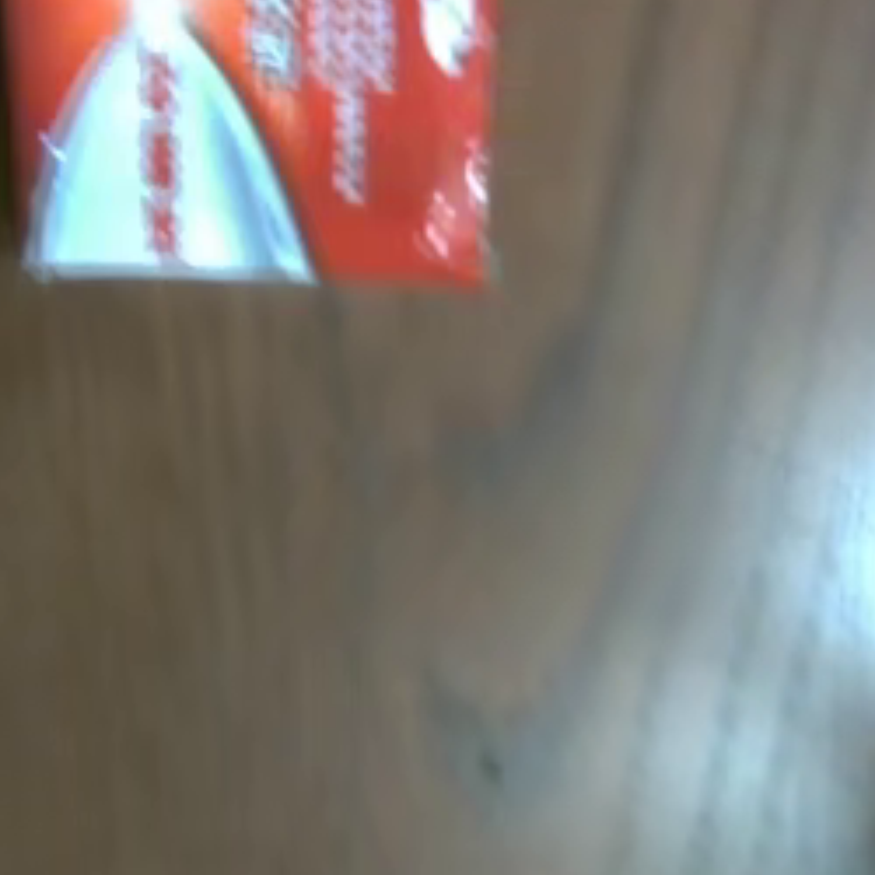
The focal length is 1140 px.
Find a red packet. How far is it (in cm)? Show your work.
Position in the image: (250, 113)
Edges: (15, 133), (484, 133)
Apparent span = 484 - 15 = 469 px
True span ≈ 8.4 cm
Depth = focal length · true span / apparent span = 1140 · 8.4 / 469 = 20.4 cm
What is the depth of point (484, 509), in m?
0.261
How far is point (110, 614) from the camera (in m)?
0.259
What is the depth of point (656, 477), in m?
0.263
